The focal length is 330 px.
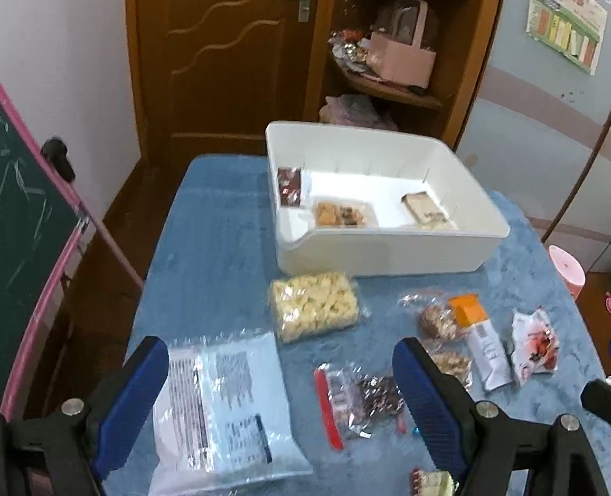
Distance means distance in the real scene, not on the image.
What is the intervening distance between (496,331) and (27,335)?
71.2cm

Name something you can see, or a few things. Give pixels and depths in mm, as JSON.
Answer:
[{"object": "large pale-blue packet", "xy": [226, 409], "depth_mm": 236}, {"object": "blue table", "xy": [221, 225], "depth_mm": 426}]

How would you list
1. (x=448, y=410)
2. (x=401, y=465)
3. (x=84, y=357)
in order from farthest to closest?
(x=84, y=357)
(x=401, y=465)
(x=448, y=410)

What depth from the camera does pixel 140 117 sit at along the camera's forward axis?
140.3 cm

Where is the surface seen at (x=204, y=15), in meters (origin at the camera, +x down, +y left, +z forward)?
(-1.025, 0.411, 1.102)

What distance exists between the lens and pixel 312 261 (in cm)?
35.5

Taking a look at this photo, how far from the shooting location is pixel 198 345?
0.280m

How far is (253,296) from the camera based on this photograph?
354 millimetres

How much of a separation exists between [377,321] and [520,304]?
24.8cm

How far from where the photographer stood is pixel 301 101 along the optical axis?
1.455 meters

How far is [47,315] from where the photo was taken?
79.4 cm

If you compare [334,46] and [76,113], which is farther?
[334,46]

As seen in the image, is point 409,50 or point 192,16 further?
point 192,16

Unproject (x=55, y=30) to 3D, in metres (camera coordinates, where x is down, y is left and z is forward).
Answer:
(-0.689, 0.746, 0.602)

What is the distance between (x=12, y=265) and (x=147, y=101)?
1.284 meters

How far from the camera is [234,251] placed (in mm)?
395

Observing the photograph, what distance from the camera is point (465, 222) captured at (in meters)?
0.473

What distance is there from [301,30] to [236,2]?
30.9cm
